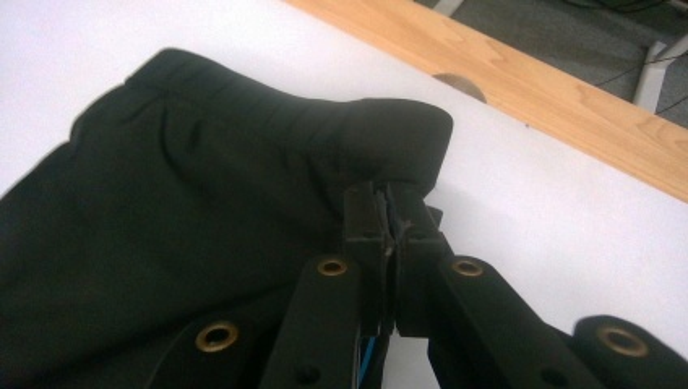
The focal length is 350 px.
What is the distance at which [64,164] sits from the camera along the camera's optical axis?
16.7 cm

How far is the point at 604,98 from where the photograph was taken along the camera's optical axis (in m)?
0.28

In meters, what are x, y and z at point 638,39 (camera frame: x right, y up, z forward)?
(1.161, 0.608, 1.380)

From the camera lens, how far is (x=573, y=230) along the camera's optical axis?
0.19 metres

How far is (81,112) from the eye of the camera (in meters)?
0.18

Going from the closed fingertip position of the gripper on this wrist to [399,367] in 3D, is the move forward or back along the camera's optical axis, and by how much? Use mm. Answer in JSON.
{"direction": "forward", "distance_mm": 33}

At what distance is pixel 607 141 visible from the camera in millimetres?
259

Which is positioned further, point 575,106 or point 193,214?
point 575,106

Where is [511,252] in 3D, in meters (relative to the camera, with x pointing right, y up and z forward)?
(0.087, -0.030, 0.182)

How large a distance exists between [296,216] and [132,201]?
0.08 meters

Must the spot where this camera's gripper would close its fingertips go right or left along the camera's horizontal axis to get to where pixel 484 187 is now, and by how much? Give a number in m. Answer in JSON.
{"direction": "right", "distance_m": 0.071}

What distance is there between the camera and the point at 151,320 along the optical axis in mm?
129

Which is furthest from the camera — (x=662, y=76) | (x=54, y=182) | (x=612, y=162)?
(x=662, y=76)

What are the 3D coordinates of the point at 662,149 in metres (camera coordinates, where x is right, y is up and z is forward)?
(0.239, 0.033, 0.262)

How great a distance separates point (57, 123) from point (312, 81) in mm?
137

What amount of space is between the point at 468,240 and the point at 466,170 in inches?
1.71

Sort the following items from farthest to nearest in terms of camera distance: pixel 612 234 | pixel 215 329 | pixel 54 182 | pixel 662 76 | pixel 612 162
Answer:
pixel 662 76, pixel 612 162, pixel 612 234, pixel 54 182, pixel 215 329

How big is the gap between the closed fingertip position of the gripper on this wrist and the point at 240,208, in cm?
7.9

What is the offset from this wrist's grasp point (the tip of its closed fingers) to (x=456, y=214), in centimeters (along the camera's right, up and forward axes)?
(5.2, -0.5, 7.6)

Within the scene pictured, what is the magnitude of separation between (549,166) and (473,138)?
0.161 ft

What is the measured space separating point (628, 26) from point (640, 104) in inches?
19.48

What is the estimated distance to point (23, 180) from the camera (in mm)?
160

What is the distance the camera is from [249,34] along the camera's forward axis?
229 mm

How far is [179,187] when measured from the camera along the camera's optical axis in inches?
6.69

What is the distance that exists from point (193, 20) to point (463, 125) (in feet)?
0.61

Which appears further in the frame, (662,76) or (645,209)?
(662,76)
